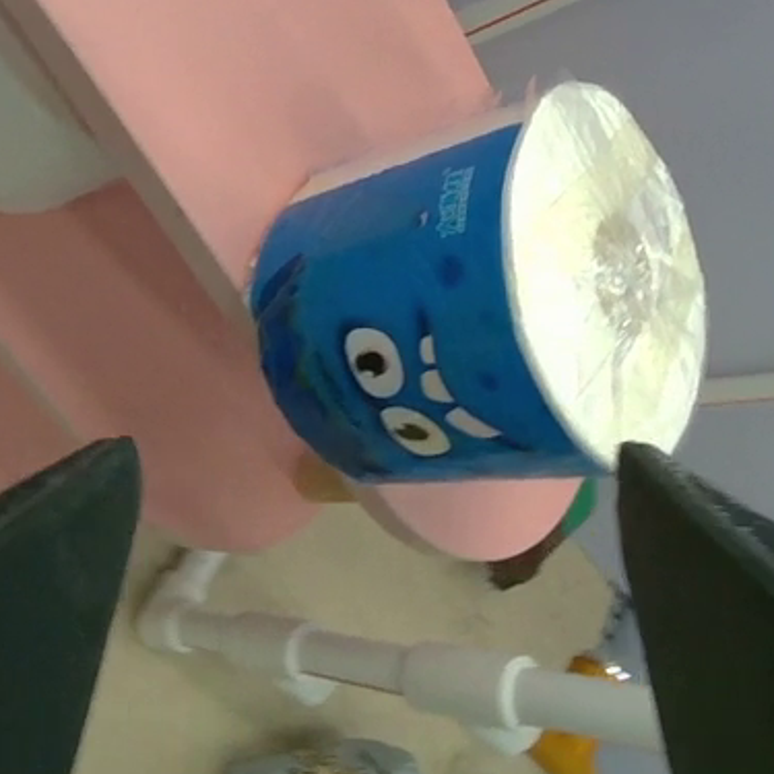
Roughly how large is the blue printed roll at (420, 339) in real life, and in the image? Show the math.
True size: about 14.0 cm
Opposite edges: (272, 395), (690, 239)
Size in the image = sqrt((690 - 272)^2 + (395 - 239)^2) = 446 px
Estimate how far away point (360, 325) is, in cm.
24.7
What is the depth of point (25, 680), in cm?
10.4
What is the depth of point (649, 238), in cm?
26.3
